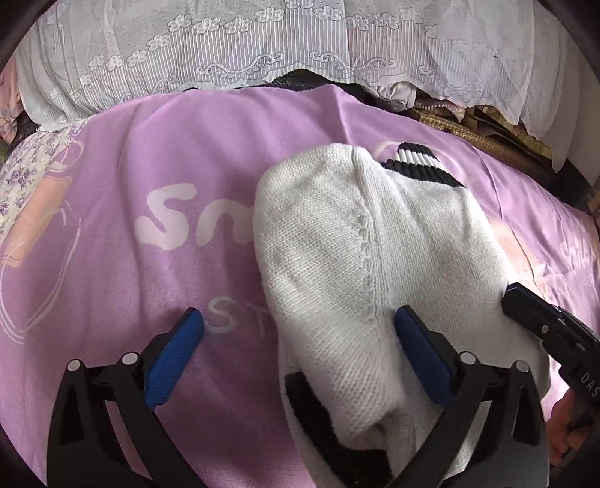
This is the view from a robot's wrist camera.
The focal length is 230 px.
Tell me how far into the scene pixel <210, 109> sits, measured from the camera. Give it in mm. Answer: 244 millimetres
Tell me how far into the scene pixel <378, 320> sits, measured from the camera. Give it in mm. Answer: 88 millimetres
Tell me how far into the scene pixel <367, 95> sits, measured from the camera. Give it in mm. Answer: 403 millimetres
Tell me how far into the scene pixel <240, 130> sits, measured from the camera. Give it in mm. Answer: 219 millimetres
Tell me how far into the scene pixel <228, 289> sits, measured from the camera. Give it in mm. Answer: 116 millimetres
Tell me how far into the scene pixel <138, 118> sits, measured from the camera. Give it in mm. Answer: 220 millimetres
